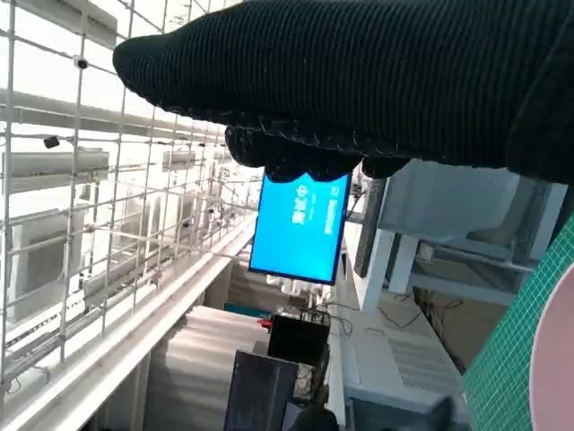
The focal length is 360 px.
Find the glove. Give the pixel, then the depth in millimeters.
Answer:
[359, 81], 60 millimeters

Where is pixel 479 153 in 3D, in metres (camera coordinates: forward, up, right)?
(0.058, 0.010, 0.031)

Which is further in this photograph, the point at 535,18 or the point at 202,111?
the point at 202,111

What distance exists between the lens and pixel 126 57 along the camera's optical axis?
0.251 ft

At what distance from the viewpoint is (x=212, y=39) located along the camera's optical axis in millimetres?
68

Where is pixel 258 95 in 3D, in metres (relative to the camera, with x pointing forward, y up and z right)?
(0.066, 0.022, -0.005)

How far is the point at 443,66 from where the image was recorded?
55mm

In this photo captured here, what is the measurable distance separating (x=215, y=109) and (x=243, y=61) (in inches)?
0.44

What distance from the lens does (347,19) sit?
0.060 m

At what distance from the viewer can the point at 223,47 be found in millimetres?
67

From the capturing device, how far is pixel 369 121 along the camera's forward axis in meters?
0.062

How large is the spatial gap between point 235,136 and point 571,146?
0.247 feet

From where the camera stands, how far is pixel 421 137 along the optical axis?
0.060m

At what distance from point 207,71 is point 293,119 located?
0.76 inches

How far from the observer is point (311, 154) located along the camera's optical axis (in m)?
0.108
